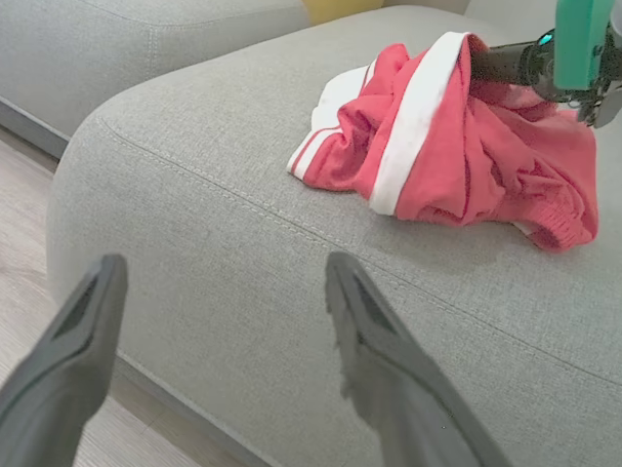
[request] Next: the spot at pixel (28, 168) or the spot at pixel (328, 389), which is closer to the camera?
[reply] spot at pixel (328, 389)
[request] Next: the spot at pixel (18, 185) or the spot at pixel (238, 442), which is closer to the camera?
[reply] spot at pixel (238, 442)
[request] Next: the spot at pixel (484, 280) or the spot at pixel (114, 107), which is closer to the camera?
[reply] spot at pixel (484, 280)
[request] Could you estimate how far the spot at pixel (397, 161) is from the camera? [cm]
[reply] 34.1
